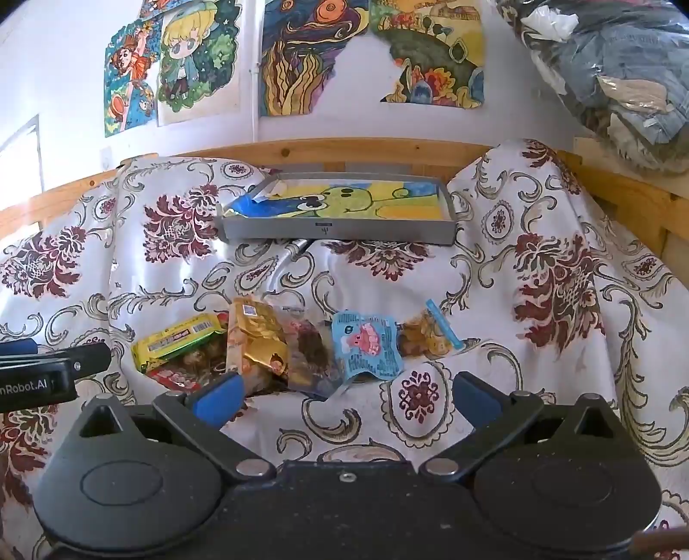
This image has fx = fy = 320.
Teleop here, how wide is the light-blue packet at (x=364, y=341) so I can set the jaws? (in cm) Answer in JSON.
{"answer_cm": 6}
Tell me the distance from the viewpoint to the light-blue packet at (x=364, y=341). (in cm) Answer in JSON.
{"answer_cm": 30}
